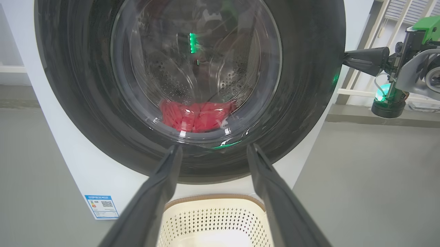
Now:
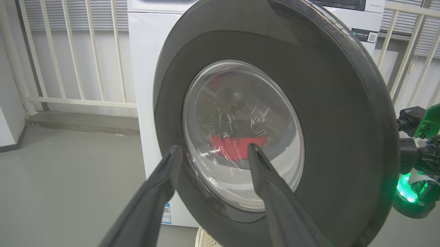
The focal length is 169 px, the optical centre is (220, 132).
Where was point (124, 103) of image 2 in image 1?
hidden
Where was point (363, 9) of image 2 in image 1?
out of view
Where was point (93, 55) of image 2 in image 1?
out of view
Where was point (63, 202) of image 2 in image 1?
out of view
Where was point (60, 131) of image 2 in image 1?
out of view
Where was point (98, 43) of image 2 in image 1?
out of view
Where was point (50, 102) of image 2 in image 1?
out of view
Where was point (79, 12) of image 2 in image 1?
out of view
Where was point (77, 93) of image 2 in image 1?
out of view
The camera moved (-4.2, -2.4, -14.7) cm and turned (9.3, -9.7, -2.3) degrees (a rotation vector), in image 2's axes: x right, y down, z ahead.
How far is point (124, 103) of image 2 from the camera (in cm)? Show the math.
Match in image 1: hidden, so can't triangulate
Depth ≈ 142.5 cm
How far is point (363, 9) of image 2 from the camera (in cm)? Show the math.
Match in image 1: out of view, so can't triangulate
Depth ≈ 36.2 cm
